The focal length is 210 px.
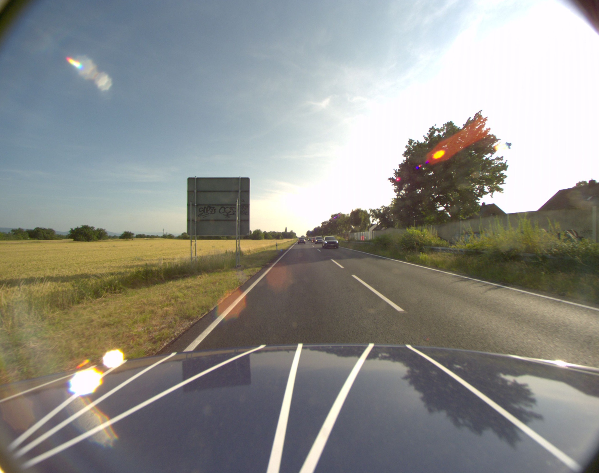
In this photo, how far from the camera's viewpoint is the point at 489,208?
50570 millimetres

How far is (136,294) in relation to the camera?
7842 mm

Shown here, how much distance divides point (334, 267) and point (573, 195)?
1955 inches

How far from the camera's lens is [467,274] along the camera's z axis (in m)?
8.49

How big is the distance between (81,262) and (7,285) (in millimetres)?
10068

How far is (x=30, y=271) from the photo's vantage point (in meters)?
11.9

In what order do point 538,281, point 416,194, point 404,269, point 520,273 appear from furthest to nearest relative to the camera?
point 416,194, point 404,269, point 520,273, point 538,281

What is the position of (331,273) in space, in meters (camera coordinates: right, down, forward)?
(1.38, 1.54, 9.36)

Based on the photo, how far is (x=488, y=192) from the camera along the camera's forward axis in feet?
100

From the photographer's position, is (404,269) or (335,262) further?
(335,262)

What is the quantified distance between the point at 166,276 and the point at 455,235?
32424mm

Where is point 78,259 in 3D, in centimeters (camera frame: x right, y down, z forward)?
(-2039, 186, 1932)

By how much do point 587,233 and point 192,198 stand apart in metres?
26.8

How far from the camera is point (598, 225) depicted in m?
14.5

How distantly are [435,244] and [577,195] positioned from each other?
1649 inches

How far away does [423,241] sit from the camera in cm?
1433

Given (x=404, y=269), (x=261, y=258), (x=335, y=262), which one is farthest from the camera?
(x=261, y=258)

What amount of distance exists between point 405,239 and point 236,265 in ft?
38.8

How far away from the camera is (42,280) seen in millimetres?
8853

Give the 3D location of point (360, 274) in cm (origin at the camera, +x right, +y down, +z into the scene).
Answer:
(253, 152, 890)

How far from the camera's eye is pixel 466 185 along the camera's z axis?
35097mm

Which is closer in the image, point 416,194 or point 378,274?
point 378,274
